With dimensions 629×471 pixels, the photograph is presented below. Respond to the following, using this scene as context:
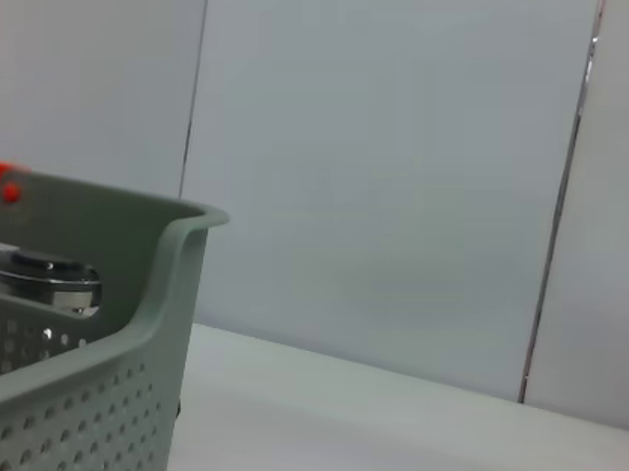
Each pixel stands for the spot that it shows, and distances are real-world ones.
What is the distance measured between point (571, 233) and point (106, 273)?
0.56 metres

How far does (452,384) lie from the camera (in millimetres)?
903

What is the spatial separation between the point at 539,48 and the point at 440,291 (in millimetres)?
245

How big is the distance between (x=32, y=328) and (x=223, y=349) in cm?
47.2

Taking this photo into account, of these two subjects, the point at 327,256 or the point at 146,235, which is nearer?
the point at 146,235

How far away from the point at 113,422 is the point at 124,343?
0.03 metres

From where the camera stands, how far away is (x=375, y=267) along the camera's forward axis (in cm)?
92.2

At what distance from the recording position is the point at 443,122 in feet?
2.92

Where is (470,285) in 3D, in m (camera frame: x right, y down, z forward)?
(0.149, 0.048, 0.892)

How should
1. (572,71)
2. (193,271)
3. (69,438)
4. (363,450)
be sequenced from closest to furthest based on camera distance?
(69,438) → (193,271) → (363,450) → (572,71)

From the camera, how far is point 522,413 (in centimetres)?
84.6

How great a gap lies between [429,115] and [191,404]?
368mm

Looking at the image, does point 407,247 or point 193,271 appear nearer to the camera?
point 193,271

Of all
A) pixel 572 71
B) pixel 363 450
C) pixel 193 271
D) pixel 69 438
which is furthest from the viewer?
pixel 572 71

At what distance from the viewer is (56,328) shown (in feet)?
1.39

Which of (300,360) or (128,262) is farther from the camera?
(300,360)

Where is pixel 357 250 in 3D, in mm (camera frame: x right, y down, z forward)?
(43, 15, 927)

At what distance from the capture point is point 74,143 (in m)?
0.76

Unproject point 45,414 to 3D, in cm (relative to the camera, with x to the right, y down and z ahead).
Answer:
(-7.9, 5.3, 26.6)

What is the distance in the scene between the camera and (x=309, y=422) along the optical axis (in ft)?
2.37

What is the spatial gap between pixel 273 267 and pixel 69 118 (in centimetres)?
29.3

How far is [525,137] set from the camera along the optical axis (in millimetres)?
866

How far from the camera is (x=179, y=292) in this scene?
336 millimetres
